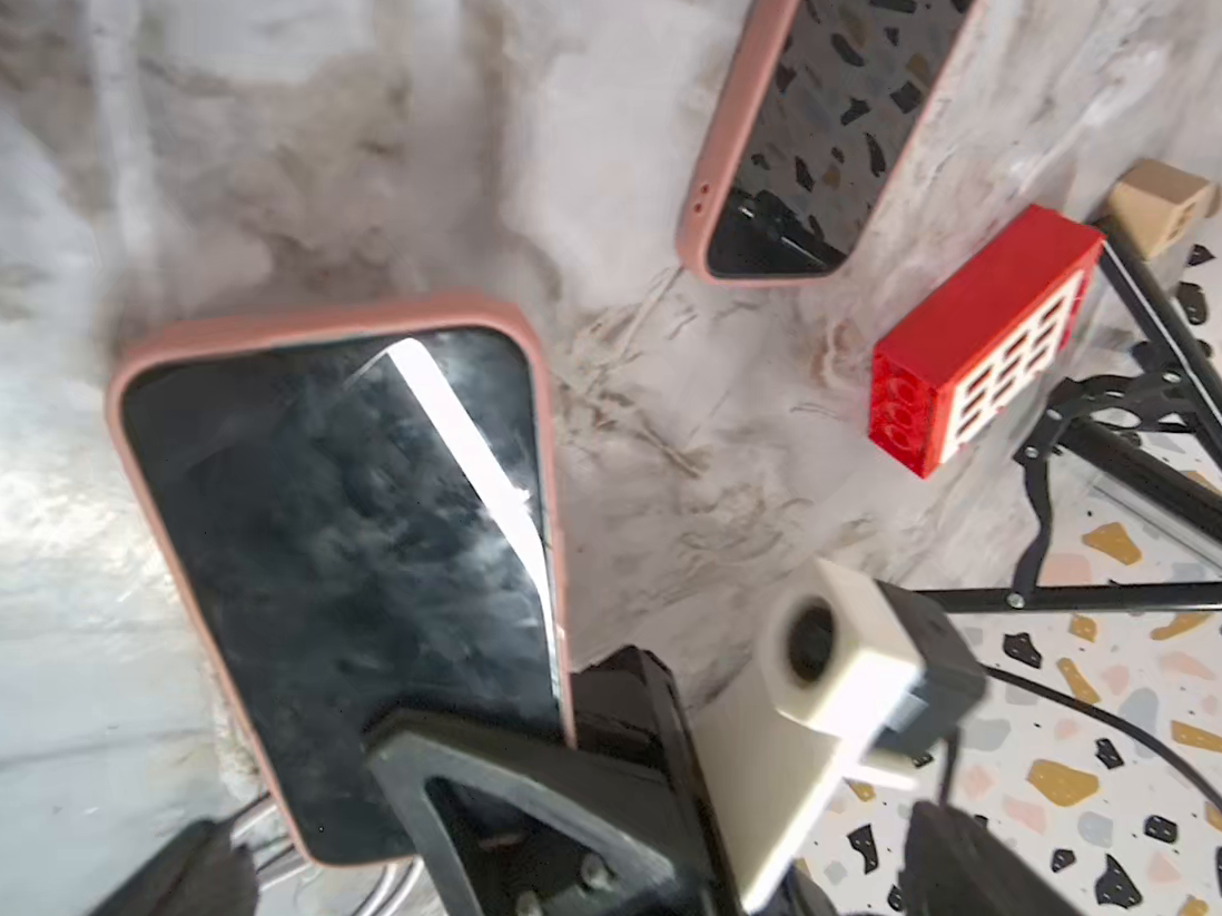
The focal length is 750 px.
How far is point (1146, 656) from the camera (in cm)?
80.0
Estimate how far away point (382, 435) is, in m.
0.130
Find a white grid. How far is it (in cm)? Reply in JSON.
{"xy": [1032, 342], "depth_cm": 31.4}
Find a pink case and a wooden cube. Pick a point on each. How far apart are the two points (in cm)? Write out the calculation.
Pink case: at (327, 328), depth: about 11.9 cm
Wooden cube: at (1159, 203), depth: about 35.1 cm
Offset in the image plane: about 32.3 cm
Depth offset = 35.1 - 11.9 = 23.2 cm
Distance = sqrt(offset in the image plane^2 + depth offset^2) = sqrt(32.3^2 + 23.2^2) = 39.8 cm
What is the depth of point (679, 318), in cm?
21.7
